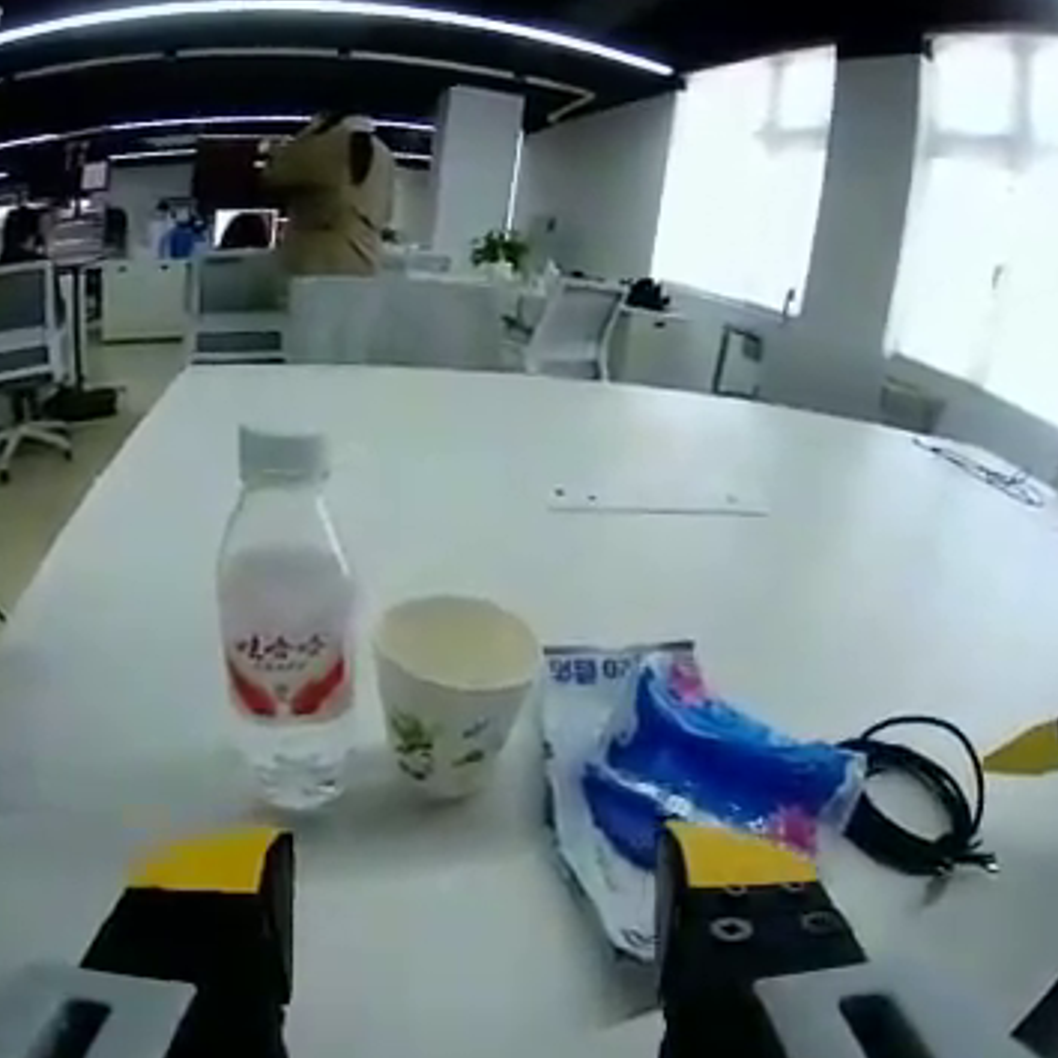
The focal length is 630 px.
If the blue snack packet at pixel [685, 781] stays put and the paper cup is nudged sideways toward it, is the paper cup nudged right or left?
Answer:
right
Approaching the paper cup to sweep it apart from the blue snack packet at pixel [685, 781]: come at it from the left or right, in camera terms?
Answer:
right
